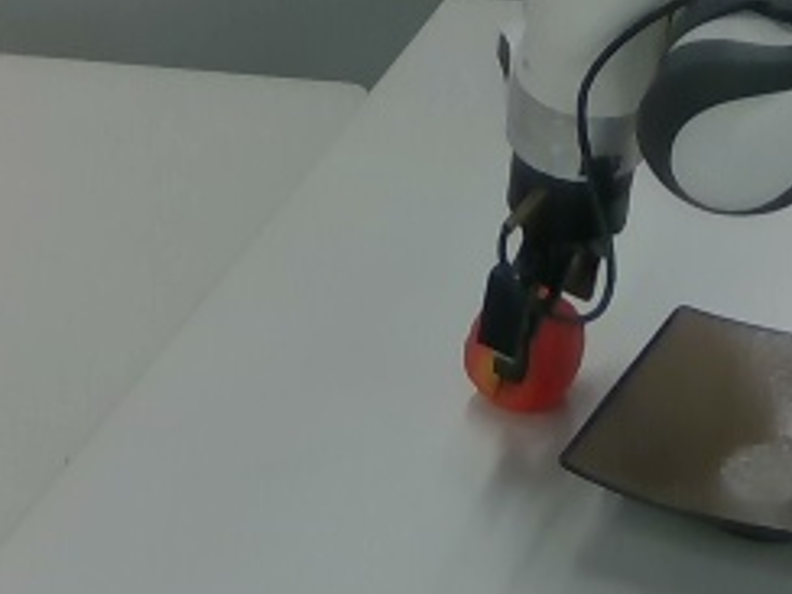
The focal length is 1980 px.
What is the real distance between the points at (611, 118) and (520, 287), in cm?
12.4
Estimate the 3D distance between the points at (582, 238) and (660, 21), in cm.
16.0
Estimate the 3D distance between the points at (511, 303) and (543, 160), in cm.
9.7
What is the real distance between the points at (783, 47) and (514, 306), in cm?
26.8
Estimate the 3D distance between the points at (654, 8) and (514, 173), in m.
0.16
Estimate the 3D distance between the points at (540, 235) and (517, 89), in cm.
9.9
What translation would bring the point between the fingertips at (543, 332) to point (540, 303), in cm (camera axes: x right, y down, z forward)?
-1.0, -1.1, -7.6
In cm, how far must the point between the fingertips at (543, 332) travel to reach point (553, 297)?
8.1
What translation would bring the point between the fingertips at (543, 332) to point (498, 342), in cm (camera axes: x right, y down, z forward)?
-3.7, 1.4, -8.0
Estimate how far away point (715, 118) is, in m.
0.99
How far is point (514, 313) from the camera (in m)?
1.21
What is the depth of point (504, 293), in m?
1.20
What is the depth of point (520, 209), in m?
1.20
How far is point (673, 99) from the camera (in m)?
1.01
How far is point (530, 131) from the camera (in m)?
1.14
